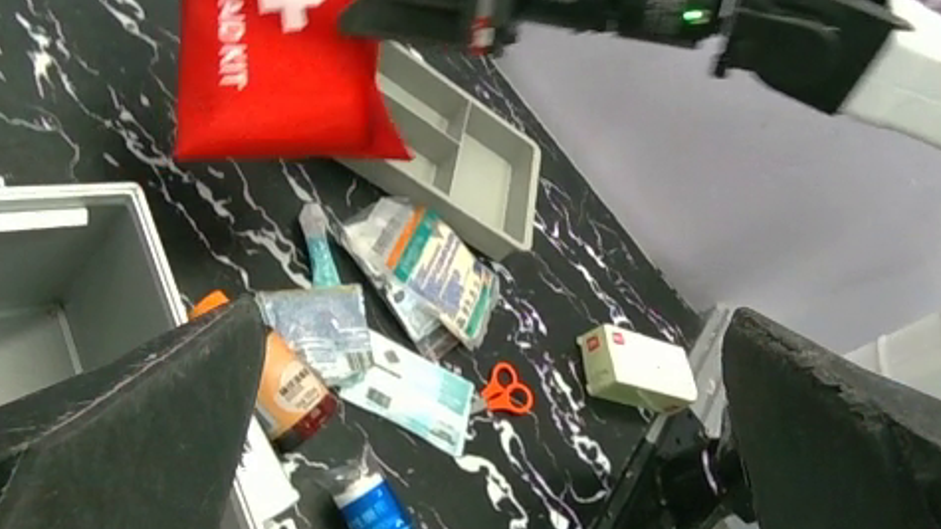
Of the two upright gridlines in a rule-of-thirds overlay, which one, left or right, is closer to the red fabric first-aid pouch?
left
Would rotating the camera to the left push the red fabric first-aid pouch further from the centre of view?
no
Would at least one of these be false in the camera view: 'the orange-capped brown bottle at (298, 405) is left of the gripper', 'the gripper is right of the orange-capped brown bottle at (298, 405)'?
no
